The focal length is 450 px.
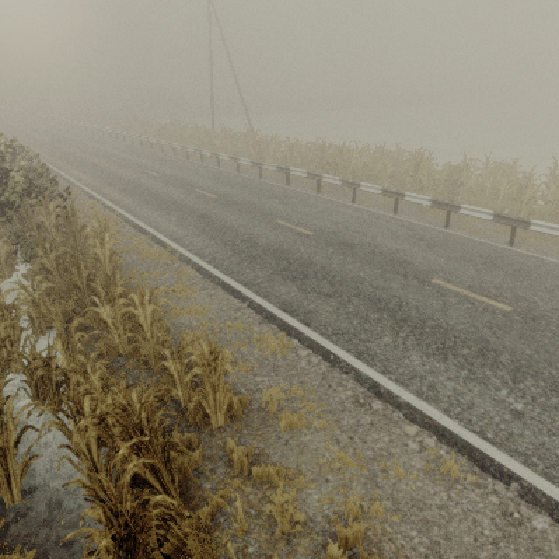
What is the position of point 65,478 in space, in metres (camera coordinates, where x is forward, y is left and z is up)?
(6.28, 3.03, -2.77)

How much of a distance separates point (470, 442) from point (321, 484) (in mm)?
2125

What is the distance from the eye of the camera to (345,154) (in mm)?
19724

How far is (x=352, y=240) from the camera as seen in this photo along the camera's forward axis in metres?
13.2

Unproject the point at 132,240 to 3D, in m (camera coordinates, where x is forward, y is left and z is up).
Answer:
(14.17, 4.84, 1.31)

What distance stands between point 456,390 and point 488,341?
1.62 metres

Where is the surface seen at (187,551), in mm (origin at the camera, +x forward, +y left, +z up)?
(4888, 996, -2822)

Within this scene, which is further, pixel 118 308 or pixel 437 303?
pixel 437 303

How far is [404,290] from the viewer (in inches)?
406

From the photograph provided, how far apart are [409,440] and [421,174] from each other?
41.7ft

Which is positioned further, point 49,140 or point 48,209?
point 49,140

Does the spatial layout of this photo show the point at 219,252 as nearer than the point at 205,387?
No

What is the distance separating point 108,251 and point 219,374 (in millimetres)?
5556

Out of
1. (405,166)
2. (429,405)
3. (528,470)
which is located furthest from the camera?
(405,166)

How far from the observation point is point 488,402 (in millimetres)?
7164

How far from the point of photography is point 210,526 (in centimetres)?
549

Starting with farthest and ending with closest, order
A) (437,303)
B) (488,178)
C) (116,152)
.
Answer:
(116,152) → (488,178) → (437,303)

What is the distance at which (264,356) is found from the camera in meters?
8.41

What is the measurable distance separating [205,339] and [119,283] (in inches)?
87.4

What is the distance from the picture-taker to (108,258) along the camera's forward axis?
10.5 m

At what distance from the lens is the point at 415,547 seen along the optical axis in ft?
17.5

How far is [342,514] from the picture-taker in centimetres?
564
